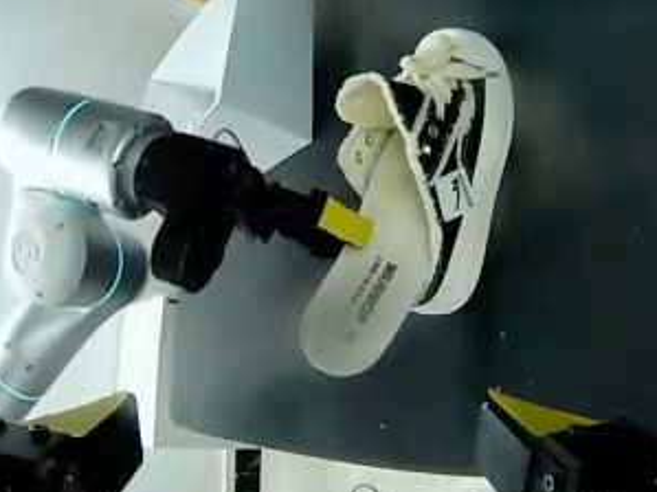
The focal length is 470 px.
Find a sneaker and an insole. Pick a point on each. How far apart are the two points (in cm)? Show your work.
Sneaker: at (449, 102), depth ≈ 33.9 cm
Insole: at (365, 297), depth ≈ 32.8 cm
Gap across the image ≈ 16.3 cm
Depth gap = 33.9 - 32.8 = 1.1 cm
Distance = sqrt(gap across the image^2 + depth gap^2) = sqrt(16.3^2 + 1.1^2) = 16.3 cm
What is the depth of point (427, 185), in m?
0.318
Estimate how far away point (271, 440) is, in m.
0.525
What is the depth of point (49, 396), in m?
1.366
